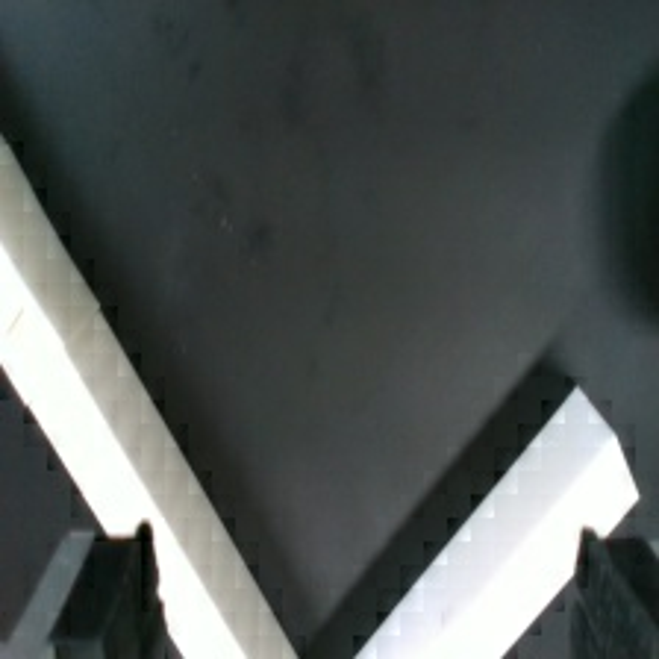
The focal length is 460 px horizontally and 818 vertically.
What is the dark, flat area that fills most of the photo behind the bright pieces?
a dark grey surface
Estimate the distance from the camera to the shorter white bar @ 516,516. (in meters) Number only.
0.202
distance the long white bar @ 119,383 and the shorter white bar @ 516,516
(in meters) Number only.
0.171
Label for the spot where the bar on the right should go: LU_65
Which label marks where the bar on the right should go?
LU_65
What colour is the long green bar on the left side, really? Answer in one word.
White
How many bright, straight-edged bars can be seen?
two bars
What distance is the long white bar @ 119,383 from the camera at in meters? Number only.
0.193
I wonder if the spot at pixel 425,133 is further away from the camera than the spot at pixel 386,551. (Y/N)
N
